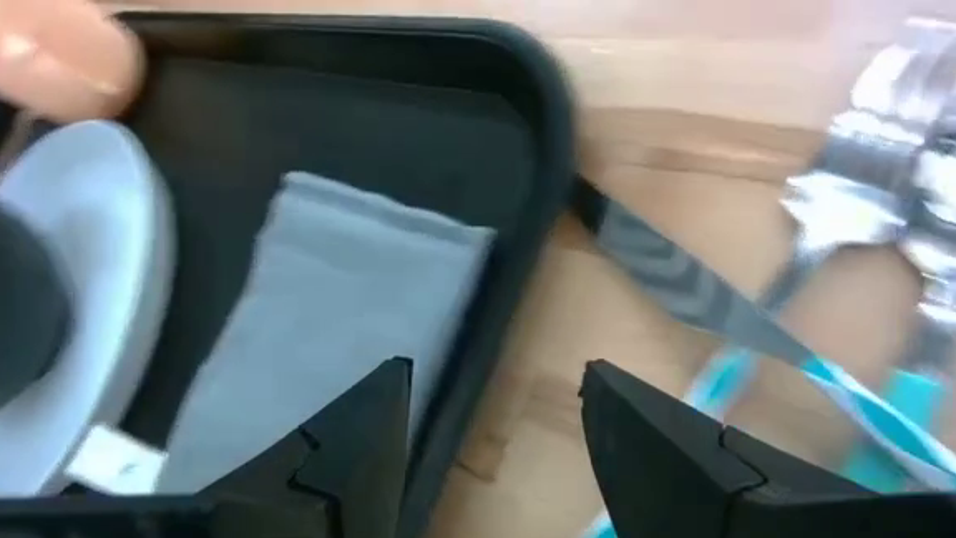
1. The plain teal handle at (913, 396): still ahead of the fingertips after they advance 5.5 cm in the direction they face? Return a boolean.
false
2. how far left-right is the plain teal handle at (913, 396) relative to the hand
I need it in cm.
Best guess: 10.5 cm to the right.
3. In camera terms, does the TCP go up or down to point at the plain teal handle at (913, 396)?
It's down.
